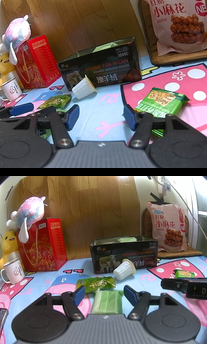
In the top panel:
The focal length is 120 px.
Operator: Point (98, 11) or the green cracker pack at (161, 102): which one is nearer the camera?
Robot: The green cracker pack at (161, 102)
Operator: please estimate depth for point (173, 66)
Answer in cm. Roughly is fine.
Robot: 26 centimetres
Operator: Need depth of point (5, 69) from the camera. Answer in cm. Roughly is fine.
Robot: 45 centimetres
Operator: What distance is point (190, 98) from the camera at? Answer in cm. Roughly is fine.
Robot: 15 centimetres
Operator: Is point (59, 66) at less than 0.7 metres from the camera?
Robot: Yes
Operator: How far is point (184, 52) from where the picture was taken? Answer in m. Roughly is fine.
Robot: 0.28 metres
